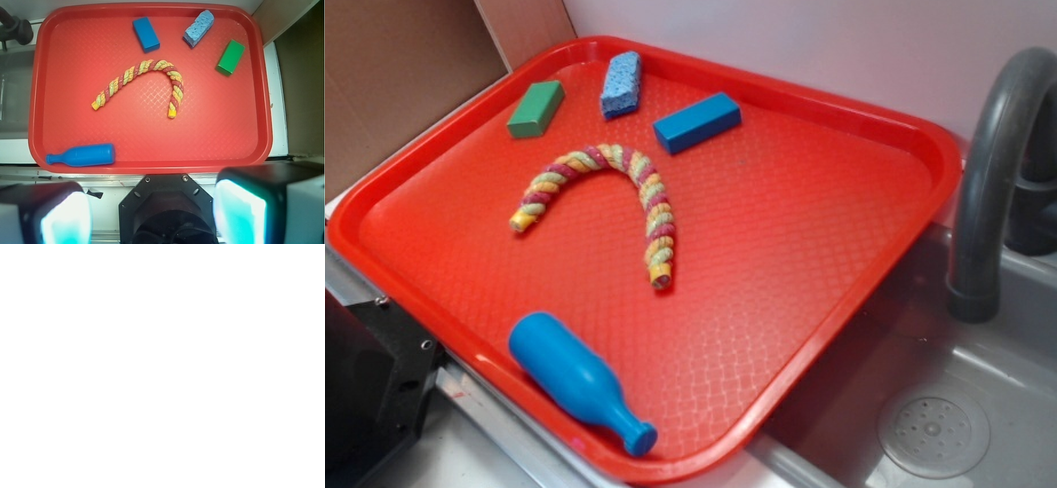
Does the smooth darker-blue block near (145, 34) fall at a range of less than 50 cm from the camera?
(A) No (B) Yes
B
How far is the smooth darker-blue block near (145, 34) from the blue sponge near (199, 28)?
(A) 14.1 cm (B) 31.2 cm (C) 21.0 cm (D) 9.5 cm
D
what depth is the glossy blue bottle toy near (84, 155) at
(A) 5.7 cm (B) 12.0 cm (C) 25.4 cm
C
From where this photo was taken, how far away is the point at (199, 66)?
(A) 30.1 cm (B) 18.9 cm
A
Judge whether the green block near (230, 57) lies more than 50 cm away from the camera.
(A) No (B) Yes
A
